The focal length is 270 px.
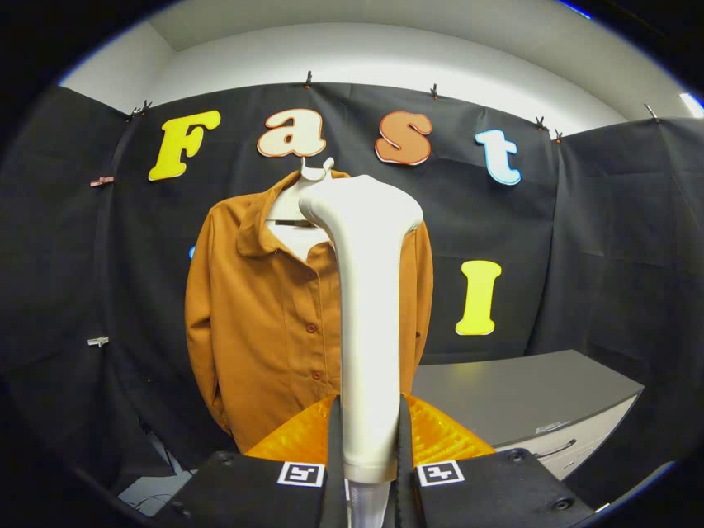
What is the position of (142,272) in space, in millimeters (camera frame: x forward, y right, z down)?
(791, -794, 19)

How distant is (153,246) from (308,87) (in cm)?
91.2

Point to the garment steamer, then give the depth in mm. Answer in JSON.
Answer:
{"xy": [366, 319], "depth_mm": 120}

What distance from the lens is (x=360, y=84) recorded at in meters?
0.879

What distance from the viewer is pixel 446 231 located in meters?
0.919

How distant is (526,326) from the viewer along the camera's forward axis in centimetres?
98.3

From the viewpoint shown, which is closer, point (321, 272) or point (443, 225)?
point (321, 272)

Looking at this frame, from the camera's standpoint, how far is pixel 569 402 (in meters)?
0.323

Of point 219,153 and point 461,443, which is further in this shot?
point 219,153

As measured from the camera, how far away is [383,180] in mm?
898

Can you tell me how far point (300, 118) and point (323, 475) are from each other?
42.12 inches

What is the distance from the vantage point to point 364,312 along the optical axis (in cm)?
12.1

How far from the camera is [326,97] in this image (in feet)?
2.851

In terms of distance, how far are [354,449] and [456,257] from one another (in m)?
0.922

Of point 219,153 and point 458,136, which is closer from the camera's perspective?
point 219,153

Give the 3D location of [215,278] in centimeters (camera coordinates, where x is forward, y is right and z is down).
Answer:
(43.4, -24.1, 2.5)

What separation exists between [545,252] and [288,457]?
4.112ft

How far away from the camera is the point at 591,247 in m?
0.790

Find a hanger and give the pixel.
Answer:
(301, 199)
